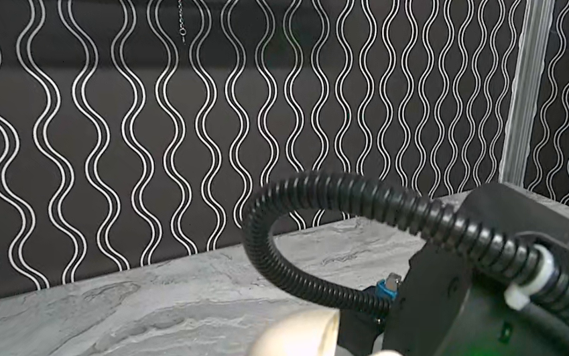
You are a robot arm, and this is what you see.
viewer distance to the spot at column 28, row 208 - 56.5 cm.
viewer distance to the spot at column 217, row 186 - 64.7 cm.
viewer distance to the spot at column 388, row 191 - 10.8 cm.
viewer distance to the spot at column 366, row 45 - 69.2 cm.
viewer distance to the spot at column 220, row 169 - 64.5 cm.
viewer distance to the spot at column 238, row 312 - 48.8 cm.
